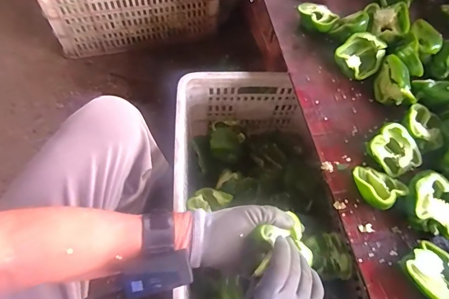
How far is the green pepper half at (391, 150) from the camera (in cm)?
58.6
